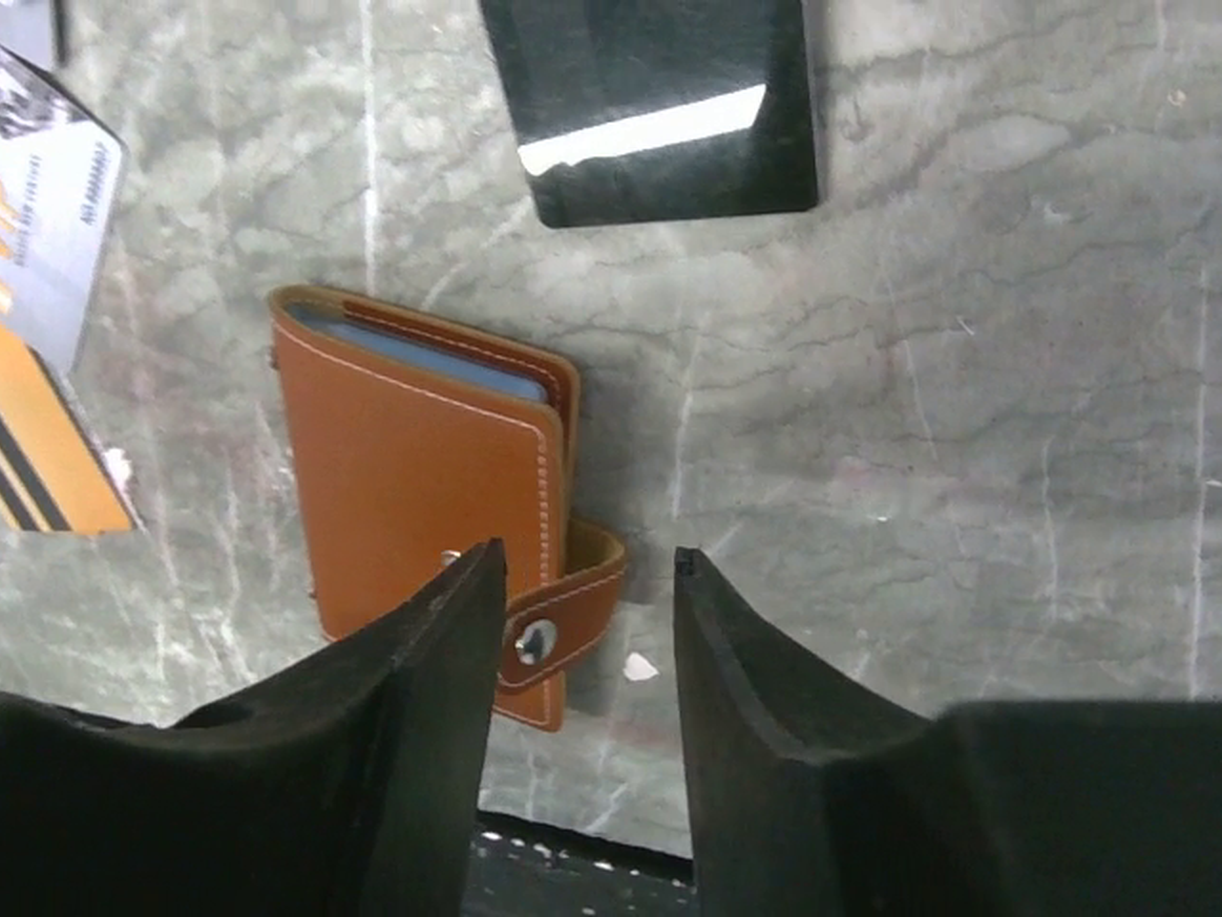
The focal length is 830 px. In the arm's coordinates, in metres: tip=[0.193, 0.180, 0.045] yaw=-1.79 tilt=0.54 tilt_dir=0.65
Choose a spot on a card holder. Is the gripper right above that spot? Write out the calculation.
Card holder: at (430, 457)
Spot straight below the gripper: (659, 464)
Offset right in the picture ≈ -0.042 m
Offset up in the picture ≈ 0.005 m
Picture right, in the arm's axes = (cos(yaw), sin(yaw)) = (cos(-1.79), sin(-1.79)) = (-0.217, -0.976)
Picture up, in the arm's axes = (-sin(yaw), cos(yaw)) = (0.976, -0.217)
Move = offset right · picture right + offset up · picture up = -0.042 · (-0.217, -0.976) + 0.005 · (0.976, -0.217) = (0.014, 0.040) m
New position = tip + move = (0.193, 0.180) + (0.014, 0.040) = (0.207, 0.220) m
Distance to move = √(0.014² + 0.040²) = 0.042 m
Lined up (within 0.02 m)? 0.042 ≥ 0.02, so no
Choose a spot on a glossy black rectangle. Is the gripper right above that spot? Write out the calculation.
Glossy black rectangle: at (653, 85)
Spot straight below the gripper: (659, 464)
Offset right in the picture ≈ -0.001 m
Offset up in the picture ≈ 0.075 m
Picture right, in the arm's axes = (cos(yaw), sin(yaw)) = (cos(-1.79), sin(-1.79)) = (-0.217, -0.976)
Picture up, in the arm's axes = (-sin(yaw), cos(yaw)) = (0.976, -0.217)
Move = offset right · picture right + offset up · picture up = -0.001 · (-0.217, -0.976) + 0.075 · (0.976, -0.217) = (0.073, -0.015) m
New position = tip + move = (0.193, 0.180) + (0.073, -0.015) = (0.266, 0.165) m
Distance to move = √(0.073² + (-0.015)²) = 0.075 m
Lined up (within 0.02 m)? 0.075 ≥ 0.02, so no
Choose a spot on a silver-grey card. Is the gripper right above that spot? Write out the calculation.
Silver-grey card: at (20, 161)
Spot straight below the gripper: (659, 464)
Offset right in the picture ≈ -0.169 m
Offset up in the picture ≈ 0.051 m
Picture right, in the arm's axes = (cos(yaw), sin(yaw)) = (cos(-1.79), sin(-1.79)) = (-0.217, -0.976)
Picture up, in the arm's axes = (-sin(yaw), cos(yaw)) = (0.976, -0.217)
Move = offset right · picture right + offset up · picture up = -0.169 · (-0.217, -0.976) + 0.051 · (0.976, -0.217) = (0.086, 0.154) m
New position = tip + move = (0.193, 0.180) + (0.086, 0.154) = (0.279, 0.334) m
Distance to move = √(0.086² + 0.154²) = 0.176 m
Lined up (within 0.02 m)? 0.176 ≥ 0.02, so no
